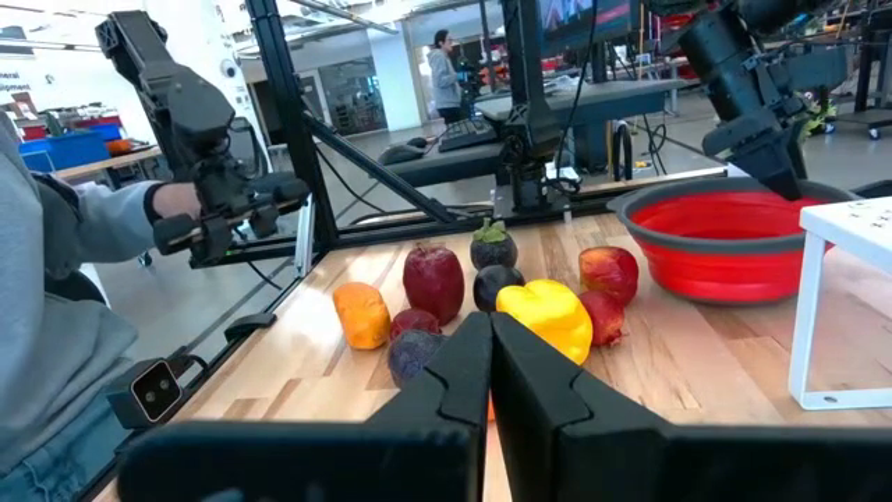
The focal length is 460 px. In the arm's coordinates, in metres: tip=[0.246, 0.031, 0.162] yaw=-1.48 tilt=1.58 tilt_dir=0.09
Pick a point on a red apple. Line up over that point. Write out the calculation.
Red apple: at (608, 265)
Spot straight below the gripper: below the picture
Error right in the picture ~ 0.121 m
Error up in the picture ~ 0.311 m
Picture right, in the arm's axes = (cos(yaw), sin(yaw)) = (cos(-1.48), sin(-1.48)) = (0.091, -0.996)
Picture up, in the arm's axes = (-sin(yaw), cos(yaw)) = (0.996, 0.091)
Move = error right * picture right + error up * picture up = 0.121 * (0.091, -0.996) + 0.311 * (0.996, 0.091) = (0.321, -0.092) m
Target = tip + move = (0.246, 0.031) + (0.321, -0.092) = (0.567, -0.061) m
Distance to move = sqrt(0.321**2 + (-0.092)**2) = 0.334 m
Lined up before the move (within 0.02 m)? 0.334 >= 0.02, so no
